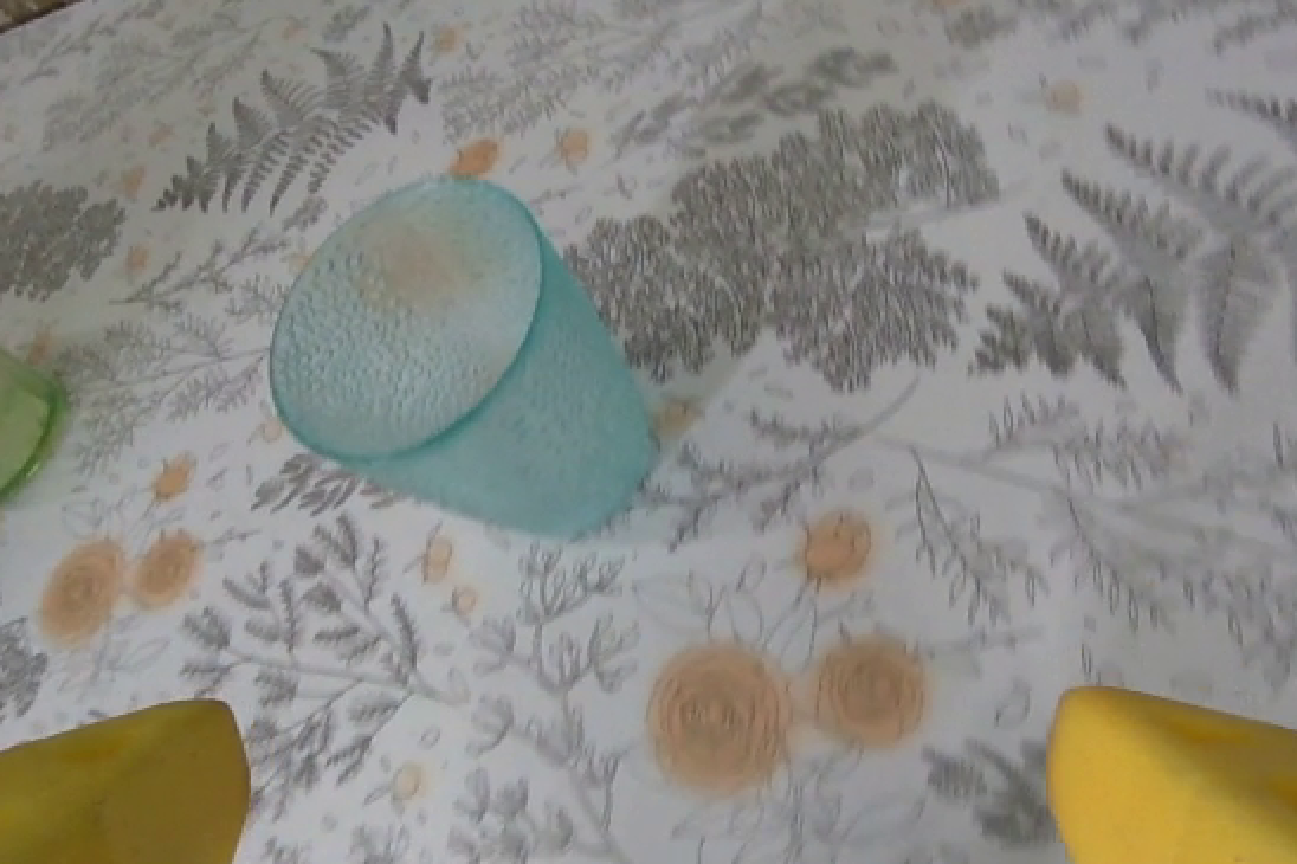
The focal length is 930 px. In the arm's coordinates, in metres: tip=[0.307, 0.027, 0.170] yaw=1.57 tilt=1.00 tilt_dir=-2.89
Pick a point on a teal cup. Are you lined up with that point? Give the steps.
Teal cup: at (448, 363)
Going straight down, the gripper lands at: (883, 834)
Error right in the image ≈ -0.105 m
Error up in the image ≈ 0.132 m
Image right, in the arm's axes = (cos(yaw), sin(yaw)) = (cos(1.57), sin(1.57)) = (0.001, 1.000)
Image up, in the arm's axes = (-sin(yaw), cos(yaw)) = (-1.000, 0.001)
Move = error right · image right + error up · image up = -0.105 · (0.001, 1.000) + 0.132 · (-1.000, 0.001) = (-0.132, -0.105) m
New position = tip + move = (0.307, 0.027) + (-0.132, -0.105) = (0.175, -0.078) m
Length of the move = √((-0.132)² + (-0.105)²) = 0.169 m
Lined up (within 0.02 m)? 0.169 ≥ 0.02, so no
